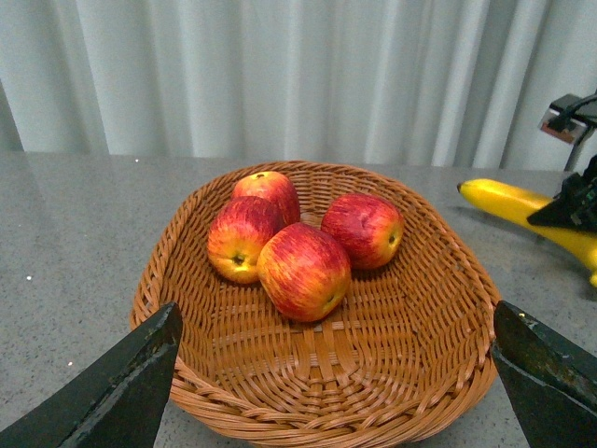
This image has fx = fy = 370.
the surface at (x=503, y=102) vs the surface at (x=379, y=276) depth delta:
0.248 m
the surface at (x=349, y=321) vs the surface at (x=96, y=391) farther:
The surface at (x=349, y=321)
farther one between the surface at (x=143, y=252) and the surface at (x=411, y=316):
The surface at (x=143, y=252)
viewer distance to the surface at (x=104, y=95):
0.597 m
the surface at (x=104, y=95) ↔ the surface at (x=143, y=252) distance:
0.351 m
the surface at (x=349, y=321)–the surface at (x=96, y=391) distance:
0.243 m
